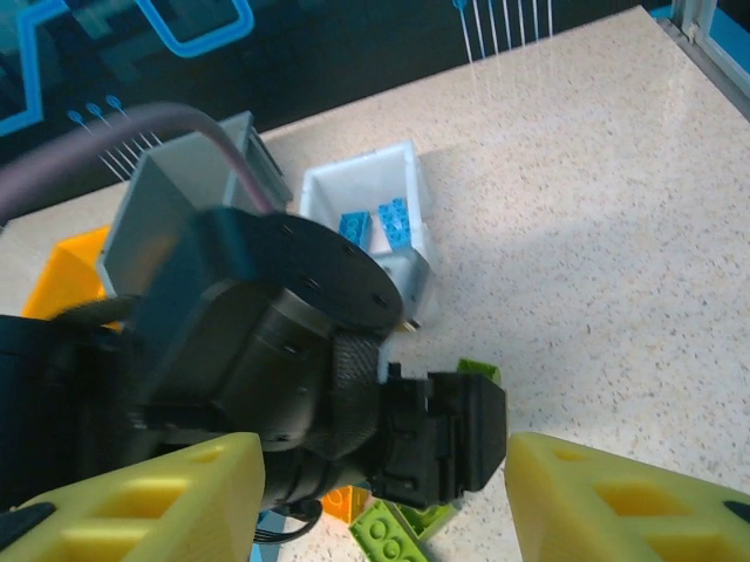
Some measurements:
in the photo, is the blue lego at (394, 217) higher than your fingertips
yes

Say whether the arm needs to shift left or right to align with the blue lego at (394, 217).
right

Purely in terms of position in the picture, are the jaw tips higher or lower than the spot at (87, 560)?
higher

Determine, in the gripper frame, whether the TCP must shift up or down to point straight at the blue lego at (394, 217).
down

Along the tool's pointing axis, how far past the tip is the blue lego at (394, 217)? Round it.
0.40m

